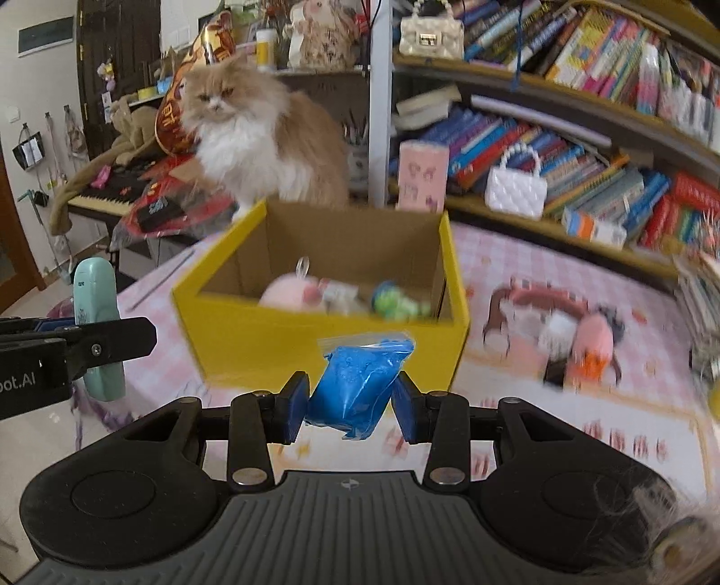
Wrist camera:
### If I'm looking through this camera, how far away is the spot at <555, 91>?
463 mm

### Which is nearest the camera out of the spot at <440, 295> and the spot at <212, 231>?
The spot at <440, 295>

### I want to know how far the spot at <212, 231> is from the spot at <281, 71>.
463 mm

